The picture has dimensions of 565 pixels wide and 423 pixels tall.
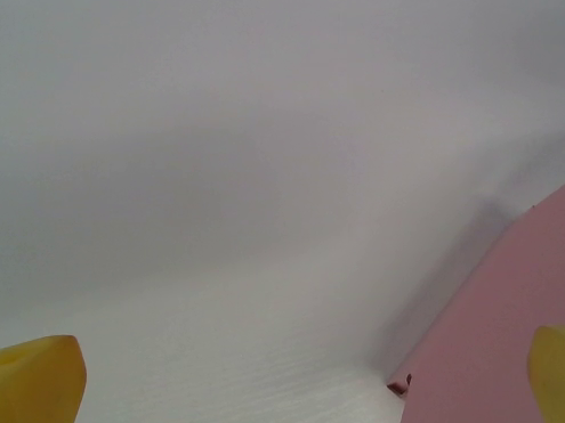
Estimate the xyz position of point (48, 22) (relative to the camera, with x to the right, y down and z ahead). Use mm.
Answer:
(-183, -148, 343)

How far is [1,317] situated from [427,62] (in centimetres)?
36.8

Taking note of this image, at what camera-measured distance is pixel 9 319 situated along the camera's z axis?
0.265 m

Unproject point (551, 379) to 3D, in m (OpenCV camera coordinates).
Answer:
(0.052, 0.032, 0.086)

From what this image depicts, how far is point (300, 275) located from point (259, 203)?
5.7 centimetres

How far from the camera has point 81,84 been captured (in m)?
0.327

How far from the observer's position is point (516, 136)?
36.6cm

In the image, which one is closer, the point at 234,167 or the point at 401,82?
the point at 234,167

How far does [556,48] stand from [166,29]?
0.359 m

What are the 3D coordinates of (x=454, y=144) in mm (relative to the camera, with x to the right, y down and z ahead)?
(138, -54, 354)

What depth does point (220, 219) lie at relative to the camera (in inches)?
12.00

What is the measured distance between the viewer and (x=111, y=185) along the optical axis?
0.303 meters

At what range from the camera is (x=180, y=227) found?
299 mm

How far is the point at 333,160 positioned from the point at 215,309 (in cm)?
13.8

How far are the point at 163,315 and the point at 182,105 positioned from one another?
0.502ft

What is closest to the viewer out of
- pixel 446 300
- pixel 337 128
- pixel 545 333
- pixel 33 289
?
pixel 545 333

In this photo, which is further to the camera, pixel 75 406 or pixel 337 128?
pixel 337 128

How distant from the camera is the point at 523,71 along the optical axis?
394mm

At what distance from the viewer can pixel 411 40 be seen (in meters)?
0.389

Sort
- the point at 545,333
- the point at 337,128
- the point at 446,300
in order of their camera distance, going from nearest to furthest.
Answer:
the point at 545,333, the point at 446,300, the point at 337,128

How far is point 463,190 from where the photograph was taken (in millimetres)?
340

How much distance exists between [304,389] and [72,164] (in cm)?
21.1
